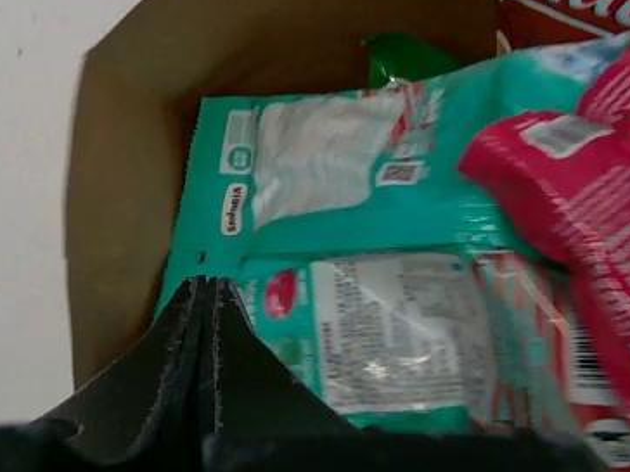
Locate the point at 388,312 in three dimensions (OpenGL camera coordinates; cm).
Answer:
(1.9, -1.9, -18.0)

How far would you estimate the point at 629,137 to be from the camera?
169mm

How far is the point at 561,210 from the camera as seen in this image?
0.160 metres

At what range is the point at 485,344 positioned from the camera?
0.178 meters

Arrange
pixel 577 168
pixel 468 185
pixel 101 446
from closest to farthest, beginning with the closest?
pixel 101 446 → pixel 577 168 → pixel 468 185

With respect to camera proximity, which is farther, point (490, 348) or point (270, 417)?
point (490, 348)

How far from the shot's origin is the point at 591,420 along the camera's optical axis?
6.52 inches

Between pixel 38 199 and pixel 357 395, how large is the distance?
322mm

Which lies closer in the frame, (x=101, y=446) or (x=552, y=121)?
(x=101, y=446)

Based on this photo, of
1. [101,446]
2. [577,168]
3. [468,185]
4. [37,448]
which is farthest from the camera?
[468,185]

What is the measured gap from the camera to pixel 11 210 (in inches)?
16.80

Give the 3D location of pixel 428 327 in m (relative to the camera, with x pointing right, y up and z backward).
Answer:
(0.028, -0.023, -0.178)

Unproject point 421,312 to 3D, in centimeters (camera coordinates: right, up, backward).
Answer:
(2.7, -1.9, -17.9)

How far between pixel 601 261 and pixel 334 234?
0.219 feet

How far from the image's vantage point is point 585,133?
6.64 inches

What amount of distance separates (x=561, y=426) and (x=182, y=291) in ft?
0.321

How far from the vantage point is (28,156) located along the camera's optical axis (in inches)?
17.00

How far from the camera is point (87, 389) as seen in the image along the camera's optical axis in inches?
3.41

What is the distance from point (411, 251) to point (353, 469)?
15.6 centimetres

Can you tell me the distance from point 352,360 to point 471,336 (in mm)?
31

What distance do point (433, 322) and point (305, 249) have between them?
40mm

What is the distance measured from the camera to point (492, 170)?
0.174 m

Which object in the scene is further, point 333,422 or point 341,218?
point 341,218
